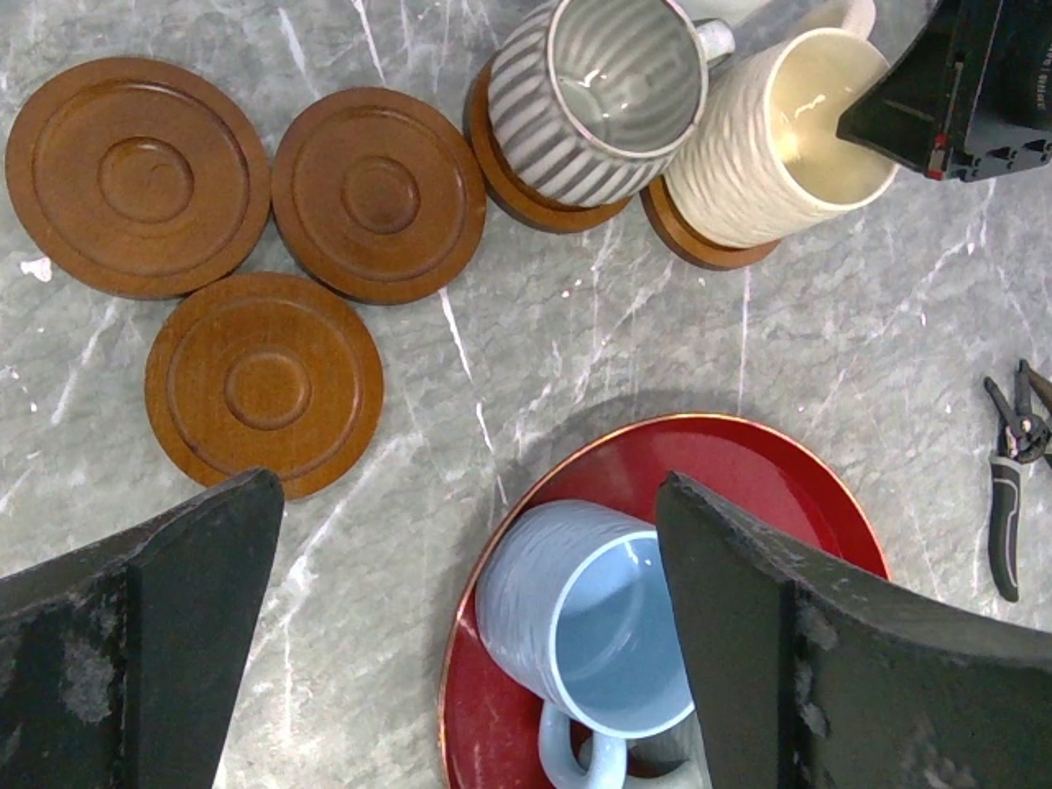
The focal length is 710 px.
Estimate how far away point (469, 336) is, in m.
0.382
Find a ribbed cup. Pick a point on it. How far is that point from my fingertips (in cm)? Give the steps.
Where the fingertips would meet: at (463, 482), depth ≈ 14.9 cm
Ribbed cup: at (599, 89), depth ≈ 37.6 cm
Forward = object depth - fingertip depth = 37.6 - 14.9 = 22.7 cm
Right of the fingertips ≈ 6.3 cm
Down from the fingertips ≈ -18.2 cm
Total distance = sqrt(forward^2 + right^2 + down^2) = sqrt(22.7^2 + 6.3^2 + (-18.2)^2) = 29.8 cm
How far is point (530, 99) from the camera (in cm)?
32.1
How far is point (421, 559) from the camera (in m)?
0.369
